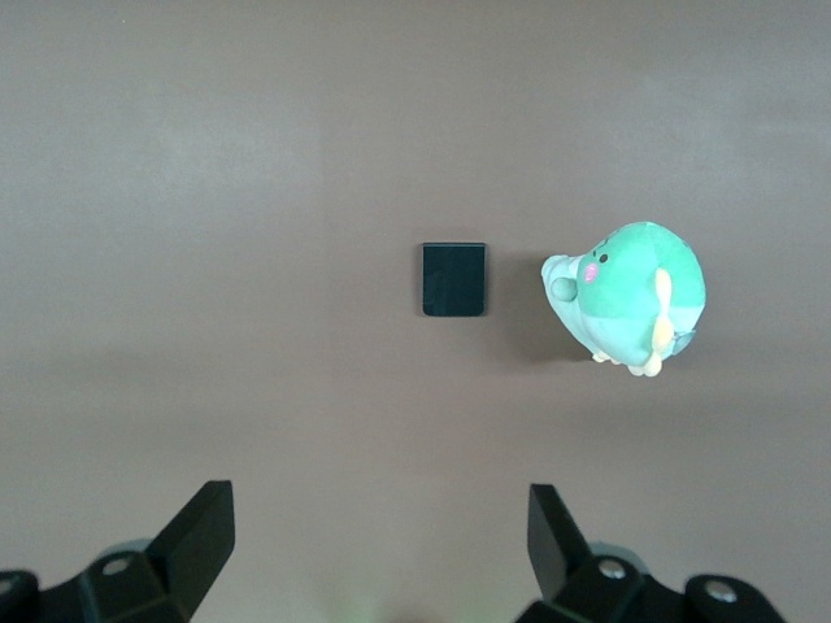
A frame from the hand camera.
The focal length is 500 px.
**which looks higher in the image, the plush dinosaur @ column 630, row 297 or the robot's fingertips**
the plush dinosaur @ column 630, row 297

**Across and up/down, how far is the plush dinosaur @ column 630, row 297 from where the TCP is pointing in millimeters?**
186 mm to the right; 44 mm up

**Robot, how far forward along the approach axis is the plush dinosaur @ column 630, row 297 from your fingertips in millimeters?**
251 mm

